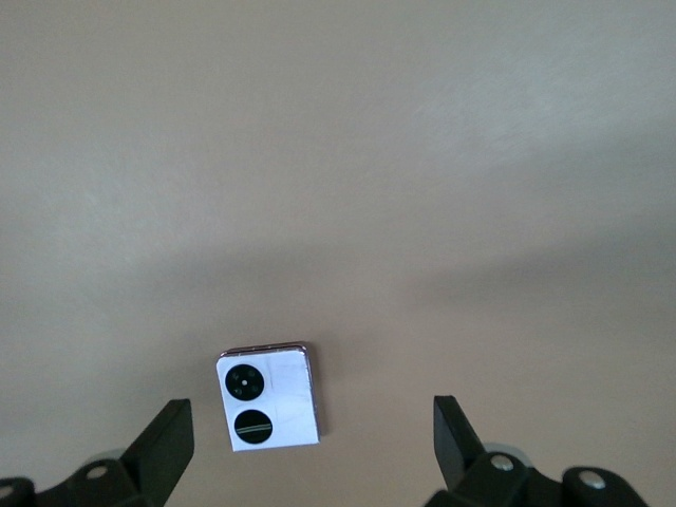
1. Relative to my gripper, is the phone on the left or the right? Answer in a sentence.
That's left.
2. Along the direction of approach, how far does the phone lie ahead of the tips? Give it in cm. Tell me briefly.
The phone: 15.7 cm.
